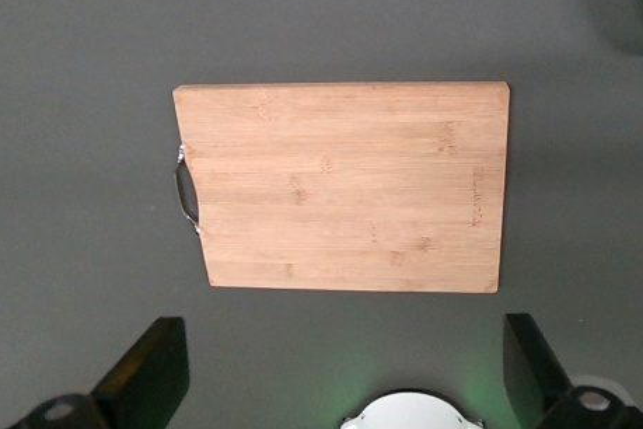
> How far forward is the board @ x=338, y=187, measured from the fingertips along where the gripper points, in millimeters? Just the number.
402
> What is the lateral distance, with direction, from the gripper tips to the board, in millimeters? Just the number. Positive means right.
-35
